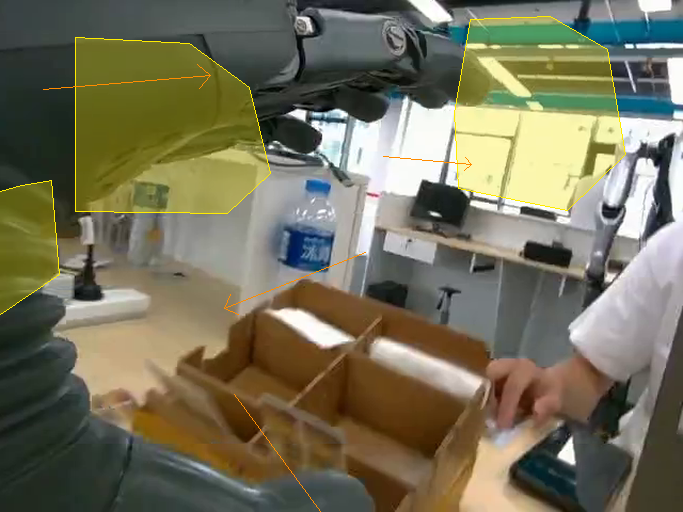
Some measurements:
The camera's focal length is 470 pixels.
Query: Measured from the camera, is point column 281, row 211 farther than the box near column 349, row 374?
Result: Yes.
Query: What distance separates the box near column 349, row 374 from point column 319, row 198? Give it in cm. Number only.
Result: 27.1
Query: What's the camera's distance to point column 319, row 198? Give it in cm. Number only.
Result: 57.1
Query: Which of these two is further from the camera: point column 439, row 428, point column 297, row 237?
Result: point column 297, row 237
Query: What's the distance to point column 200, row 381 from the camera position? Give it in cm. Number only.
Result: 33.9
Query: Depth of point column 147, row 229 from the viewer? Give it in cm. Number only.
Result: 94.8
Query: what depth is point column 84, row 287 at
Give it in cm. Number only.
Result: 61.1
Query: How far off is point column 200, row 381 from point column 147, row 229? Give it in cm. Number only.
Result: 68.6
